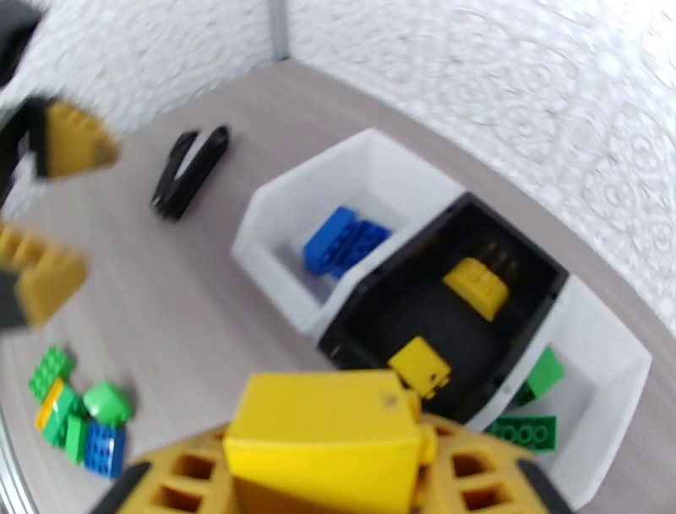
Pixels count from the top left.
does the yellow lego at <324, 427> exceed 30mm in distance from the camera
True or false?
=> true
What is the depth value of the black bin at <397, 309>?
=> around 314mm
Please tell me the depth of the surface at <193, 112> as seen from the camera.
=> around 520mm
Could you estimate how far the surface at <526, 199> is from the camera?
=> around 403mm
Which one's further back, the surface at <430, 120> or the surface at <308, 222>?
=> the surface at <430, 120>
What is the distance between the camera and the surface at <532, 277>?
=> around 271mm
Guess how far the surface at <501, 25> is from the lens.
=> around 315mm
